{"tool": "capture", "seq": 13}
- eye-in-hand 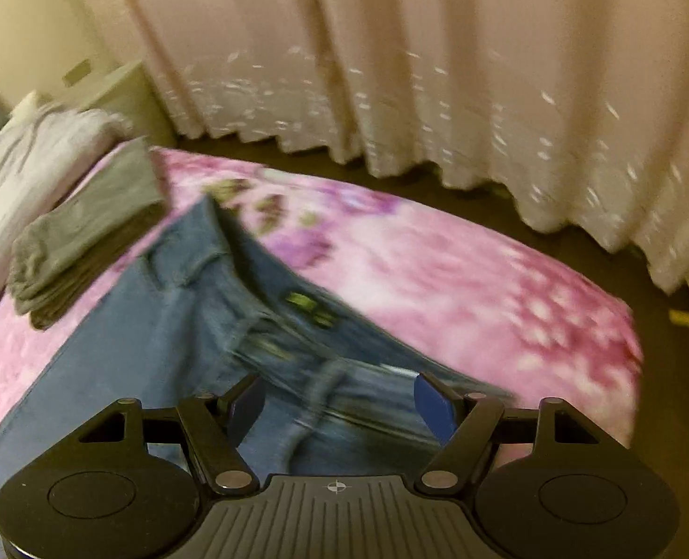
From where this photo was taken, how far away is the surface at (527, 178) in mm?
Approximately 745 mm.
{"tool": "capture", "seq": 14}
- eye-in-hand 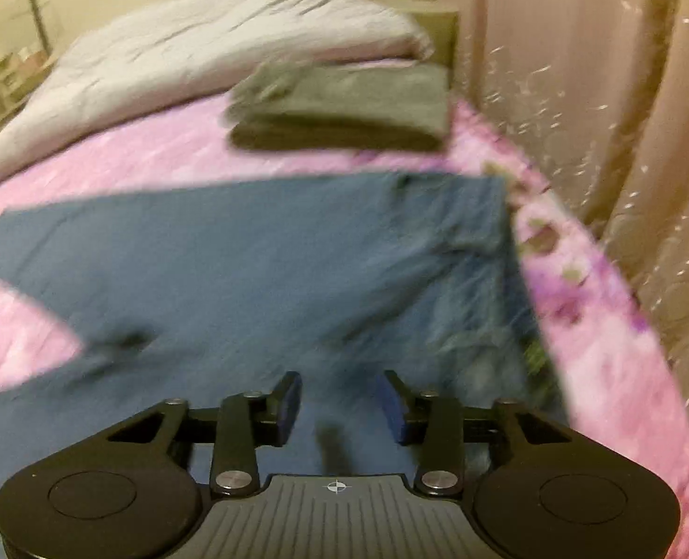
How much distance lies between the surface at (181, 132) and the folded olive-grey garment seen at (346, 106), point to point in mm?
Approximately 330 mm.
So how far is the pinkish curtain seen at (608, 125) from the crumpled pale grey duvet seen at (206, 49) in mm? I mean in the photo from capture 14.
Approximately 985 mm.
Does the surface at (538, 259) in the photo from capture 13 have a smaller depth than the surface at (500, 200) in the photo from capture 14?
Yep.
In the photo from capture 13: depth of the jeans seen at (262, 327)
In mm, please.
Approximately 252 mm.
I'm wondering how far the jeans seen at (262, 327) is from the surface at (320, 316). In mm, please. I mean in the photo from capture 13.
Approximately 43 mm.
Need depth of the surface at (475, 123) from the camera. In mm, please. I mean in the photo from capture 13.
Approximately 751 mm.
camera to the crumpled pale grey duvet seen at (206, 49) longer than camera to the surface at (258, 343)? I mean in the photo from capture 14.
Yep.
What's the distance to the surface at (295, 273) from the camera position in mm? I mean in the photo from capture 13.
Approximately 286 mm.
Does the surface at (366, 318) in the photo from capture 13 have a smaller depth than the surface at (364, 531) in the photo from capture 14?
Nope.
